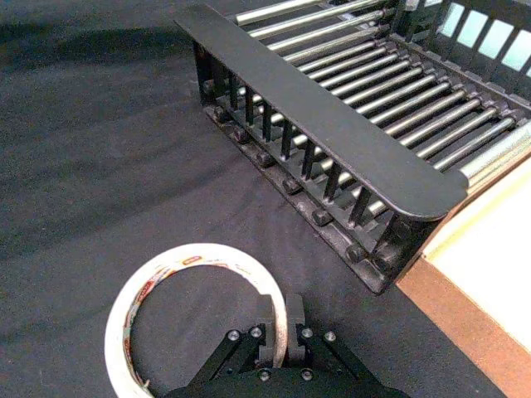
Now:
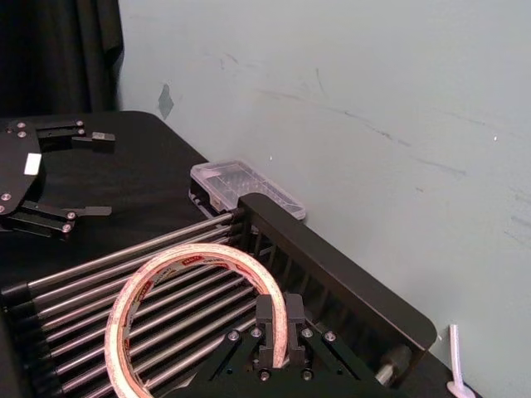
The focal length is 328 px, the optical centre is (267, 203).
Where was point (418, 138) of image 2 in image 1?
out of view
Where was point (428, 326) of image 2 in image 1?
out of view
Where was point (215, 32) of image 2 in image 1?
out of view
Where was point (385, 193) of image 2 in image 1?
out of view
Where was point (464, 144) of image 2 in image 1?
out of view
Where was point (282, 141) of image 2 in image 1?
out of view
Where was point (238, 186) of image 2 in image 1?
out of view
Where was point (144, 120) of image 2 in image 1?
out of view
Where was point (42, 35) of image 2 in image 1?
out of view
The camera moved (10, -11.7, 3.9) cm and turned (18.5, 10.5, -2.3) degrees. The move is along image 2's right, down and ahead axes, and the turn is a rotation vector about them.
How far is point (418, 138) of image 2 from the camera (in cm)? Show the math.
Match in image 1: out of view, so can't triangulate
Estimated depth ≈ 29.2 cm
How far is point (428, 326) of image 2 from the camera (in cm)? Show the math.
Match in image 1: out of view, so can't triangulate
Estimated depth ≈ 23.7 cm
